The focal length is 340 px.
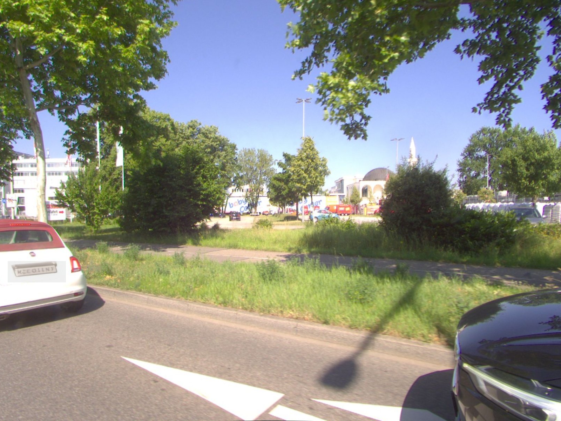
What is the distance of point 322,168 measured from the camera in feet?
77.4

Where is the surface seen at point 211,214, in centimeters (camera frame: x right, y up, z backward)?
(-441, -28, -2189)

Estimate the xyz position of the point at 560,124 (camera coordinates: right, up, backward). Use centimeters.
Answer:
(594, 175, -754)

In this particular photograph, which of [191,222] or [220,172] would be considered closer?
[191,222]

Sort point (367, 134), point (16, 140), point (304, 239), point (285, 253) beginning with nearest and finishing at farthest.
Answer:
1. point (367, 134)
2. point (285, 253)
3. point (304, 239)
4. point (16, 140)

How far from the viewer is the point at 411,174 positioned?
13.2 meters

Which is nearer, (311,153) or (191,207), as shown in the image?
(191,207)

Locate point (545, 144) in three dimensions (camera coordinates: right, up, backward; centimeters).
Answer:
(2004, 479, -2687)

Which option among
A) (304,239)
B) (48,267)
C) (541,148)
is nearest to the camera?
(48,267)

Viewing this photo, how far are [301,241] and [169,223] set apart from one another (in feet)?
29.0

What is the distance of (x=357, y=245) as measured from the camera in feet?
44.2

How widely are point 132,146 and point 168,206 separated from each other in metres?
4.80

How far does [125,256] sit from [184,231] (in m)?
7.95

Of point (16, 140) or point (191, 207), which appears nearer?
point (191, 207)

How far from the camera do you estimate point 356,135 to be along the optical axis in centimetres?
682

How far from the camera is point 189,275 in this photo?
7333 millimetres

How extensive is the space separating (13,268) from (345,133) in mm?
5902

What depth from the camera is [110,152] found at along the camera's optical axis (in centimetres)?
6158

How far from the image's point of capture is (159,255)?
11.6 meters

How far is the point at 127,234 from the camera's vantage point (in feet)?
67.3

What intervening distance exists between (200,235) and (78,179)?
10.5 metres

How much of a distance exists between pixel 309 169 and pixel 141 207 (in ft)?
34.8

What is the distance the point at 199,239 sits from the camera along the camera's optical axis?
16844 millimetres
